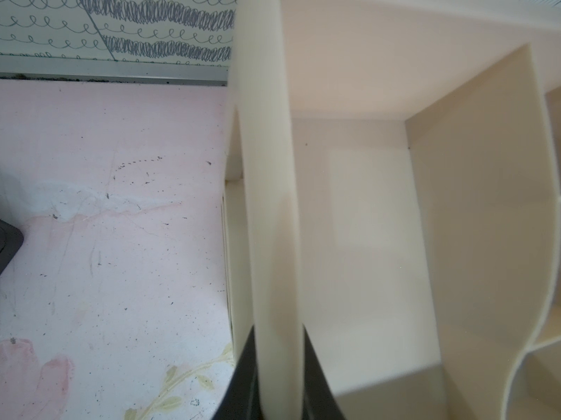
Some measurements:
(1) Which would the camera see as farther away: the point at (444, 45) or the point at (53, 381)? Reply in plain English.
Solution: the point at (53, 381)
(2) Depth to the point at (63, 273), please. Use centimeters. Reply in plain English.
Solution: I'd say 26.8 centimeters.
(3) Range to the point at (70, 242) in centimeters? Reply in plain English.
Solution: The depth is 27.2 centimeters.
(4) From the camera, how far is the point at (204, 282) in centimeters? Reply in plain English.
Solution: 30.7 centimeters, roughly.
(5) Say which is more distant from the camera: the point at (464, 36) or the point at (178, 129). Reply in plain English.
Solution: The point at (178, 129) is the more distant one.
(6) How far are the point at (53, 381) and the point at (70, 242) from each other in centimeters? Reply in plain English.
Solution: Around 14.0 centimeters, point to point.
